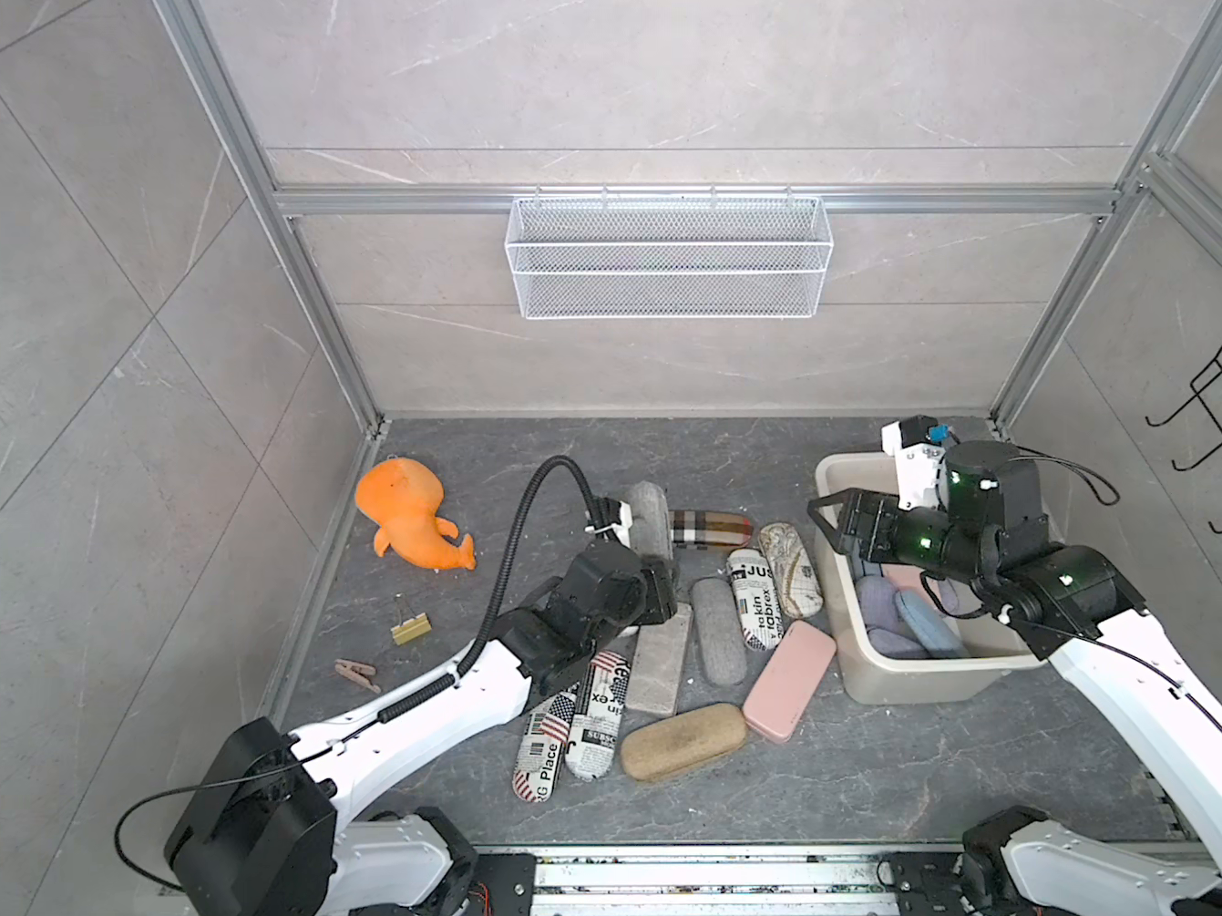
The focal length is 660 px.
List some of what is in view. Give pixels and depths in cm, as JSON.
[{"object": "grey fabric case", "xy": [723, 649], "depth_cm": 90.4}, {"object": "pink flat case", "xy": [795, 667], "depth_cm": 90.2}, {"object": "newspaper print case", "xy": [763, 622], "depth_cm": 93.3}, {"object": "tan fabric case front", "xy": [646, 748], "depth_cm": 82.5}, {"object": "map print glasses case", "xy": [798, 585], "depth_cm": 97.0}]
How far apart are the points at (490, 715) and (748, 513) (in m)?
0.639
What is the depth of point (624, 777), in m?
0.820
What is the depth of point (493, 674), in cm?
54.9
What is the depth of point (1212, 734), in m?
0.428
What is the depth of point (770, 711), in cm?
85.8
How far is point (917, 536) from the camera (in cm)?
61.3
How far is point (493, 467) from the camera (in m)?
1.158
